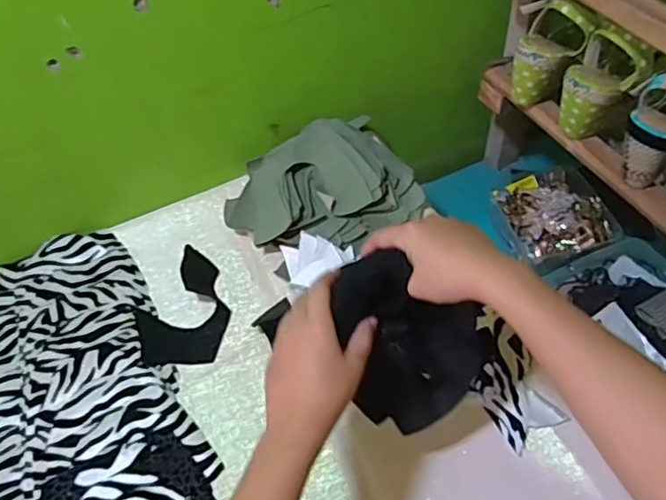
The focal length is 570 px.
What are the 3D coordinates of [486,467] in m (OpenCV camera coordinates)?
(0.155, 0.214, 0.605)

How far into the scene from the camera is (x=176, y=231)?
803 mm

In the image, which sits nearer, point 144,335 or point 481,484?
point 481,484

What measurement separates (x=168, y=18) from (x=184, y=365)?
1.302 feet

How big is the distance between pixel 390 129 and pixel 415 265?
523mm

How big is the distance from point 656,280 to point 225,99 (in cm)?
64.9

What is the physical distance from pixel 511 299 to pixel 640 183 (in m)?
0.342

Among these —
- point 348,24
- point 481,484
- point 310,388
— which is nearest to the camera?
point 310,388

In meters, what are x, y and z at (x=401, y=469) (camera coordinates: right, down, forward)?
(0.071, 0.216, 0.611)

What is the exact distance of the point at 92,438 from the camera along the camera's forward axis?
63.4 cm

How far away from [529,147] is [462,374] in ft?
2.089

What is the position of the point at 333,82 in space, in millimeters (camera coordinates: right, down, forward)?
(2, -243, 803)

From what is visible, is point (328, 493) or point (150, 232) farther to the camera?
point (150, 232)

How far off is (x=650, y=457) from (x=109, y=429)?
0.517 m

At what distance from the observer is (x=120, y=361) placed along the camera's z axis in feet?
2.250

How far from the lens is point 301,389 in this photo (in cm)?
42.3

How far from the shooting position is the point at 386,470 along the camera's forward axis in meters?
0.611

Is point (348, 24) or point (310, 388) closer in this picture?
point (310, 388)

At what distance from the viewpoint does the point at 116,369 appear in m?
0.680

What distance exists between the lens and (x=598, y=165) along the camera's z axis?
0.687 meters

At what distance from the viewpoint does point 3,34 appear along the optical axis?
1.862ft

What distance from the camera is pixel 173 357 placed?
696 mm

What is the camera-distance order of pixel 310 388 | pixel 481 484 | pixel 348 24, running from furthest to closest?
pixel 348 24
pixel 481 484
pixel 310 388
